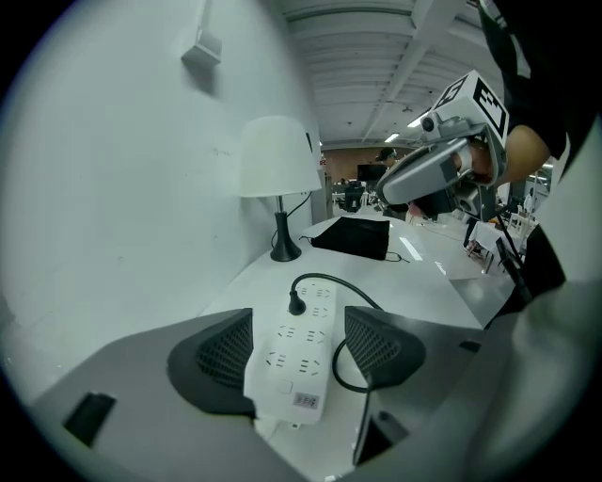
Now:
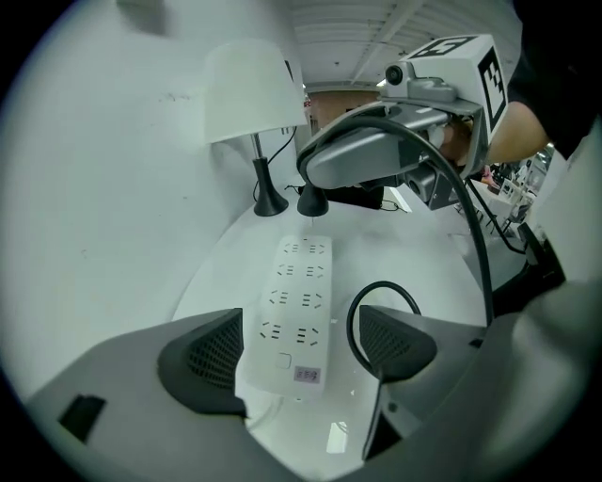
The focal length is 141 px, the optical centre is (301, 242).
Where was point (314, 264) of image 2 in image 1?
[320, 305]
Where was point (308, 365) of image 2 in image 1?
[308, 392]
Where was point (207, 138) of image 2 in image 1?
[240, 193]
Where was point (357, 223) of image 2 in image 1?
[362, 272]
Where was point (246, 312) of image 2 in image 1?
[255, 342]
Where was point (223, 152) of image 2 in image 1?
[250, 203]
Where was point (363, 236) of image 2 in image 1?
[366, 284]
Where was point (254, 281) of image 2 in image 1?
[265, 316]
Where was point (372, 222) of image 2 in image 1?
[375, 271]
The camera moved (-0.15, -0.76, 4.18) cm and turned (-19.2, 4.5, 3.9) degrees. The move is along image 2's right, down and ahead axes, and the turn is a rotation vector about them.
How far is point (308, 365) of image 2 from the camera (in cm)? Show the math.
Same point in image 1: (308, 392)
Lens distortion: too large to triangulate
Depth by eye ≈ 11.6 cm
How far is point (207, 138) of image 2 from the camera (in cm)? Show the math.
Same point in image 1: (240, 193)
Lens distortion: too large to triangulate
Depth by eye ≈ 18.4 cm
